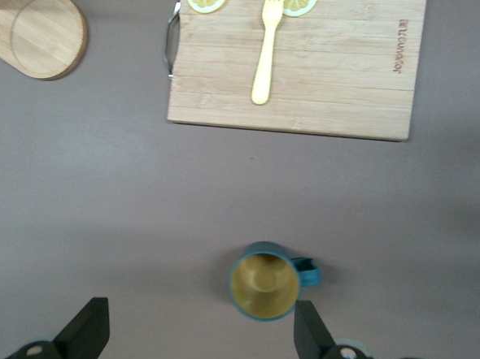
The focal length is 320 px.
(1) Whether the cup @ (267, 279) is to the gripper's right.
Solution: Yes
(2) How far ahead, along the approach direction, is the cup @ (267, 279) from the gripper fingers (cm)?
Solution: About 27.5 cm
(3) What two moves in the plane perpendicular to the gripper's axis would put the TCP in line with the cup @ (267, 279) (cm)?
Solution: Right 7.3 cm, then down 7.7 cm
